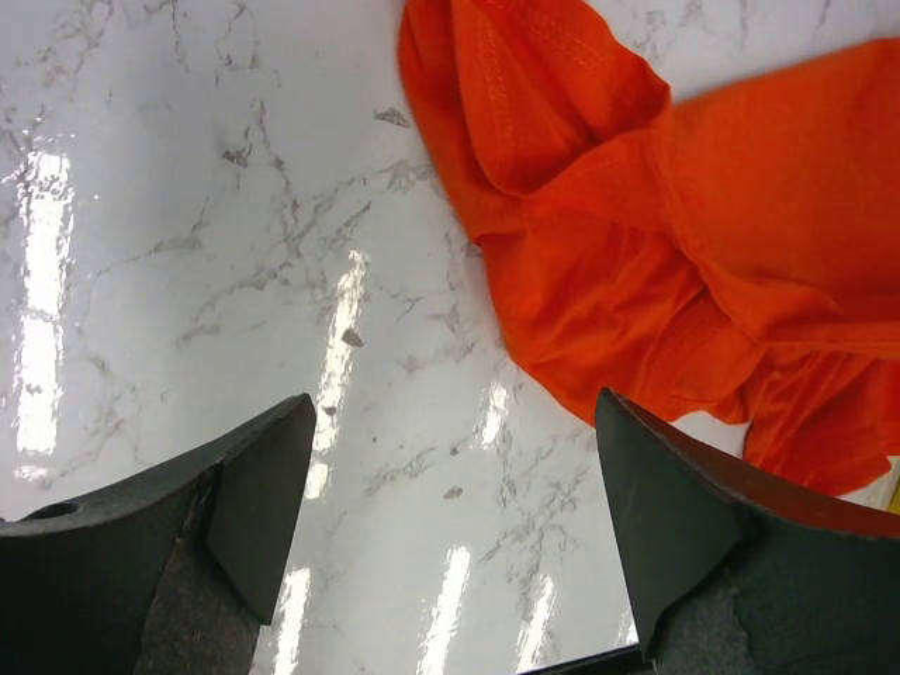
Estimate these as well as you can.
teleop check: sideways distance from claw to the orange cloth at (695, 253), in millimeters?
It's 128 mm right.
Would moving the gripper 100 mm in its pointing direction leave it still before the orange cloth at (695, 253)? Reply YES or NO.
YES
